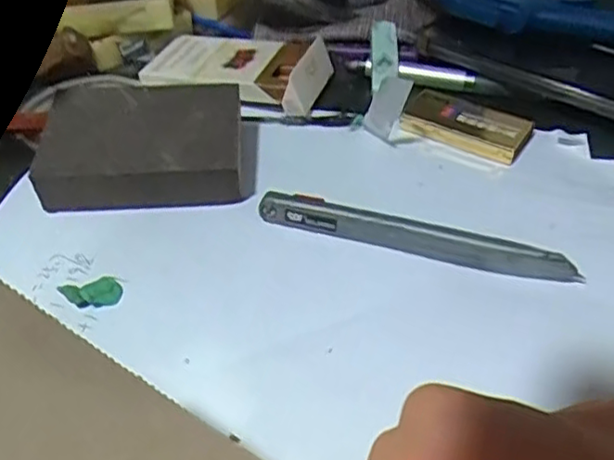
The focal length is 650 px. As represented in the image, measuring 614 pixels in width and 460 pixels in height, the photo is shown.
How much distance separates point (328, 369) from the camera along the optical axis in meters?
0.254

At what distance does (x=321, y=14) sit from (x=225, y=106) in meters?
0.118

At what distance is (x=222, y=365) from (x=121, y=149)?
124 mm

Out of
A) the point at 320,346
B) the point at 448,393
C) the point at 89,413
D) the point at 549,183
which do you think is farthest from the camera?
the point at 549,183

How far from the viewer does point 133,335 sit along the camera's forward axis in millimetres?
269

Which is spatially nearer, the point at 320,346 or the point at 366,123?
the point at 320,346

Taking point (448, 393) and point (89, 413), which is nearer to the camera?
point (448, 393)

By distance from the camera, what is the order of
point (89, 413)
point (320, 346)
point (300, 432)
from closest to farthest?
point (89, 413) → point (300, 432) → point (320, 346)

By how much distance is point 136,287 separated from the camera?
0.288 meters

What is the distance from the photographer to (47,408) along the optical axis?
0.145 metres

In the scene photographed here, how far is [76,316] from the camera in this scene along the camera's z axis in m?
0.277

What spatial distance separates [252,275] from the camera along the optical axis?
294mm

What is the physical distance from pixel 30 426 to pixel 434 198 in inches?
9.78

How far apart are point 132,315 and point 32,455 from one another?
14.0 cm

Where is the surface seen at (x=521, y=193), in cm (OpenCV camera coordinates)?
(11.0, -1.9, 33.4)

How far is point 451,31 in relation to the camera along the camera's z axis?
0.406 metres

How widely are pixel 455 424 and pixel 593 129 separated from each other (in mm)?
319

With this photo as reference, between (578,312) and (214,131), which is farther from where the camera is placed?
(214,131)

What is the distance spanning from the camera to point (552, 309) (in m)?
0.276

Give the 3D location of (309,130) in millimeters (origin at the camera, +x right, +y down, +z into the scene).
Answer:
(1, -58, 379)

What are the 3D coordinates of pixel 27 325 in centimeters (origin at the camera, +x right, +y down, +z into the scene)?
(-6.5, 2.2, 15.2)

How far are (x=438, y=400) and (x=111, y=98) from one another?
0.282 metres

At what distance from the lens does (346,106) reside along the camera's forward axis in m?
0.414
